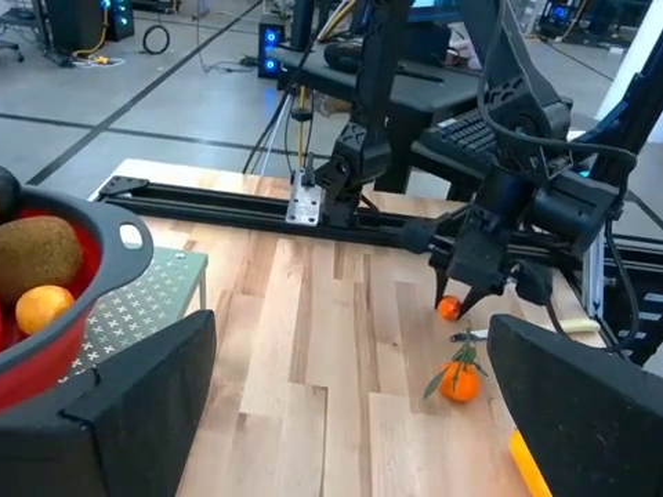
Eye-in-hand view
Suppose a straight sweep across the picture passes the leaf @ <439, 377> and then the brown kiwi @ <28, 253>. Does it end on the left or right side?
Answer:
left
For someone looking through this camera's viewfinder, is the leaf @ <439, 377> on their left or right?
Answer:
right
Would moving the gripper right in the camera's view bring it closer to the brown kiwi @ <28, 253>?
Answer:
no
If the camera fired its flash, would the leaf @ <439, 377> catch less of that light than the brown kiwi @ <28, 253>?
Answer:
yes
